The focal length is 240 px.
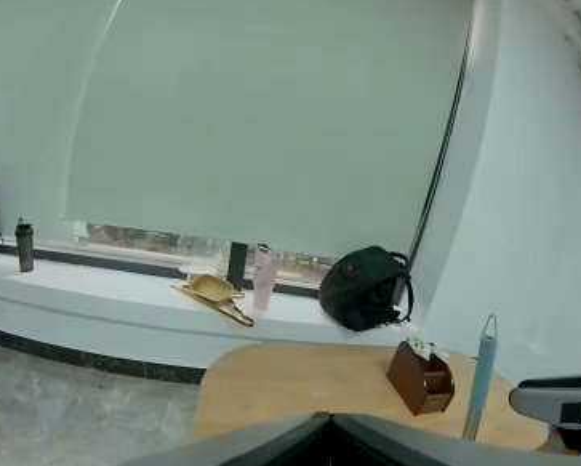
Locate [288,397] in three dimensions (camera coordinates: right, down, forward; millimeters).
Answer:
(-12, 334, 421)

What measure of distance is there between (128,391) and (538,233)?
7.691 ft

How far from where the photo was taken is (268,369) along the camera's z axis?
0.51 m

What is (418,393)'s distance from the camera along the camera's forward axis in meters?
0.41

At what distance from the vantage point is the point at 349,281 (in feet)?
3.06

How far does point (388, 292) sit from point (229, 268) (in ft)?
2.33

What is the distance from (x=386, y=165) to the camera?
112.6cm

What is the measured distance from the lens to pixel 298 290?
122.4 cm

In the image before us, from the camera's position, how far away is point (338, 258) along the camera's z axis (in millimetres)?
1162

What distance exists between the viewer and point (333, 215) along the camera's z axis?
112.6 centimetres

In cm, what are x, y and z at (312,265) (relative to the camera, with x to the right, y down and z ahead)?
(12.4, 17.6, 134.6)

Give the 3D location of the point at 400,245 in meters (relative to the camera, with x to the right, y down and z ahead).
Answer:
(0.580, 0.051, 1.207)

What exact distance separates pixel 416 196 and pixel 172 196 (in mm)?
1147

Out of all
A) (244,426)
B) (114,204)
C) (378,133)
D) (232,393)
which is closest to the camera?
(244,426)

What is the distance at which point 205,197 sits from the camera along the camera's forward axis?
1.03 metres

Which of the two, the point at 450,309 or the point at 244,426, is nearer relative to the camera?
the point at 244,426

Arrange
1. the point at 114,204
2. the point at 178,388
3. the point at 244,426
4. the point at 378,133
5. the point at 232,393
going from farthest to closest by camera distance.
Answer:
1. the point at 378,133
2. the point at 114,204
3. the point at 178,388
4. the point at 232,393
5. the point at 244,426

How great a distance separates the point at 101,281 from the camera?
944 millimetres

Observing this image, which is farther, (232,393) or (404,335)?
(404,335)

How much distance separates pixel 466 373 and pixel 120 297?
1.31 meters

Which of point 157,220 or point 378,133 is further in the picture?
point 378,133

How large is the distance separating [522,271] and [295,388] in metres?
1.53

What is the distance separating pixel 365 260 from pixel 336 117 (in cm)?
63.9
